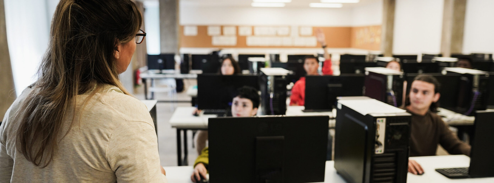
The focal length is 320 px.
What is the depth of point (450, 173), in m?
1.72
